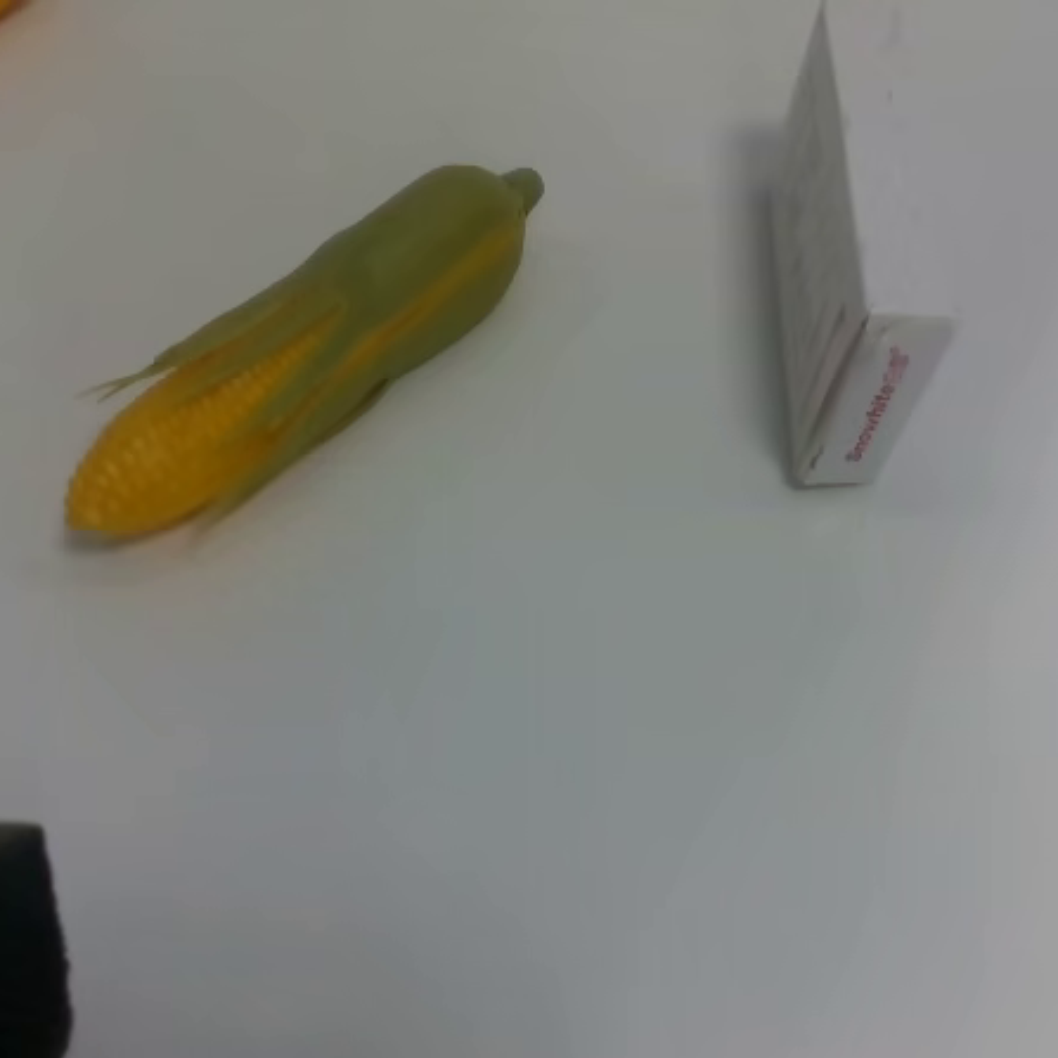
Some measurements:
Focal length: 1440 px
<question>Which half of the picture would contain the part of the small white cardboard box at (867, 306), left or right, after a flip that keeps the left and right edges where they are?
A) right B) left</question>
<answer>A</answer>
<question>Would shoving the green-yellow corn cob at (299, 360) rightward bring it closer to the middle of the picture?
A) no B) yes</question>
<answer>B</answer>
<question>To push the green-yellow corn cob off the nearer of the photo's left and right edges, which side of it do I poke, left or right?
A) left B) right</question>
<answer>B</answer>
